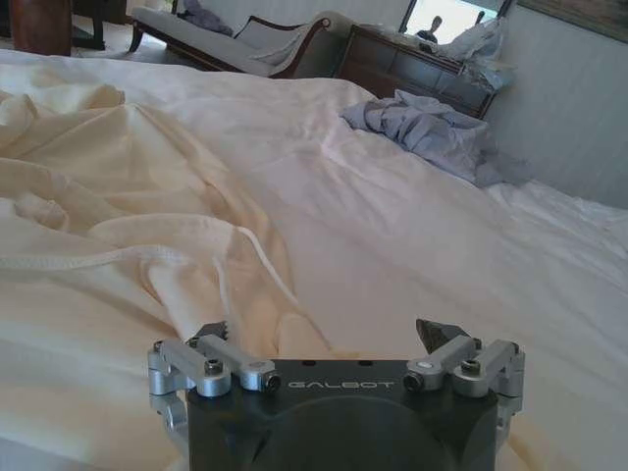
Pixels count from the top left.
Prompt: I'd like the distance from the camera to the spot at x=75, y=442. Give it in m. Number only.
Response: 0.172

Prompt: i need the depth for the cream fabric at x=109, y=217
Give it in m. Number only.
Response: 0.288

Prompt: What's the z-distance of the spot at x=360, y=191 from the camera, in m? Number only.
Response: 0.595

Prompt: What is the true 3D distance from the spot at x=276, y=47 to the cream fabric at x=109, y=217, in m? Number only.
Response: 3.142

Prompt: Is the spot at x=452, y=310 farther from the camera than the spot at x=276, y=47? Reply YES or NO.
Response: NO

